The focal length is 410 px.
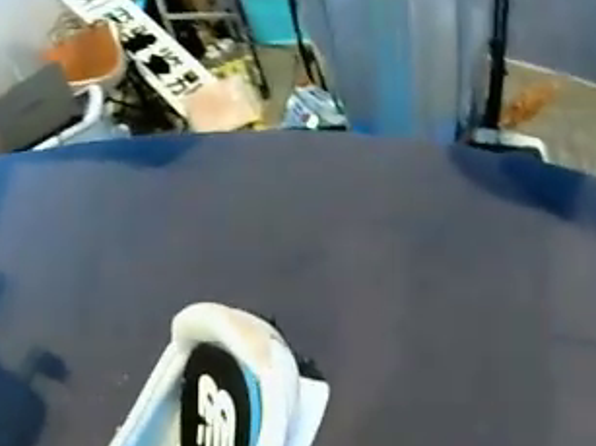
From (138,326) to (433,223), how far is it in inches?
10.96

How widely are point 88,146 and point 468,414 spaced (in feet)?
1.949

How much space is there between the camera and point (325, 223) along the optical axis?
37.3 cm

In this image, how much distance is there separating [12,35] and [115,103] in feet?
2.177

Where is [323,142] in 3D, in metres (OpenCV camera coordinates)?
(0.029, -0.089, 0.448)

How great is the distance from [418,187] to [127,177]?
34.1 centimetres

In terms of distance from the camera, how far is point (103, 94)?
1.561 meters

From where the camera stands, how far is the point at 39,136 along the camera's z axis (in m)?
1.275

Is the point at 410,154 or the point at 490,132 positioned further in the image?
the point at 490,132

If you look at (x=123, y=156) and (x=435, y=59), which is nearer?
(x=123, y=156)

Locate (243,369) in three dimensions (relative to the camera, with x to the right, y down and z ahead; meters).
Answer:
(-0.026, 0.072, 0.193)

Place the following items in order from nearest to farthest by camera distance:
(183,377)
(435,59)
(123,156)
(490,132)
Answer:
(183,377) → (123,156) → (435,59) → (490,132)

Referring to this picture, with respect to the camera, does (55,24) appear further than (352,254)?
Yes

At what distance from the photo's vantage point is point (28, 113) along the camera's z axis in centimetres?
122.5

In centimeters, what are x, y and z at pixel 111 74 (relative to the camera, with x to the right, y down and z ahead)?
(-75.8, -68.5, 157.8)

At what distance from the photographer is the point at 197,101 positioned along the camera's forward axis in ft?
6.509

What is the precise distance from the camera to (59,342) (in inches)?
13.48

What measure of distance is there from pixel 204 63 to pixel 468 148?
223.4 cm

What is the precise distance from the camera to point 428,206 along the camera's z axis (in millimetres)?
366

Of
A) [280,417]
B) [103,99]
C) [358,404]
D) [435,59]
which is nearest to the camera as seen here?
[280,417]

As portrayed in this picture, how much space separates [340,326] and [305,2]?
0.625m

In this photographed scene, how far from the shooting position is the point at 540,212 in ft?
1.125

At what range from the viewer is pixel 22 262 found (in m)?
0.432
